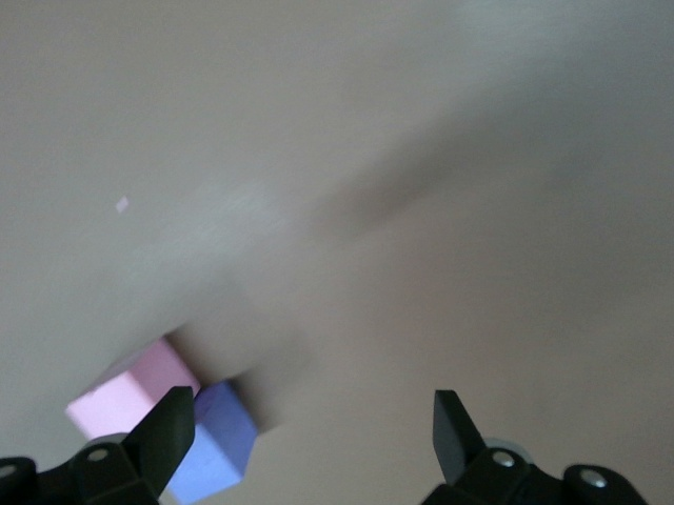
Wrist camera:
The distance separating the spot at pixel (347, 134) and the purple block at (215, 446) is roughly 10.2 inches.
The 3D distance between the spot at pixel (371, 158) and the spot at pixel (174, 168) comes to 6.0 inches.
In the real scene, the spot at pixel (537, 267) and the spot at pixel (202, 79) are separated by 11.7 inches, point to point.
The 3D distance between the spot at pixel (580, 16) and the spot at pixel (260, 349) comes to 13.8 inches.
